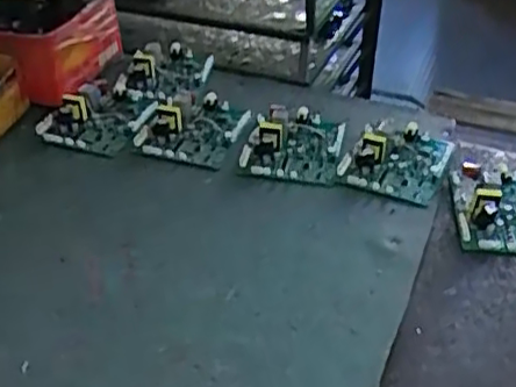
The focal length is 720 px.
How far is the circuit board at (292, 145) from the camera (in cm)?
95.9
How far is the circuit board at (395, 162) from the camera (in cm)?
92.6
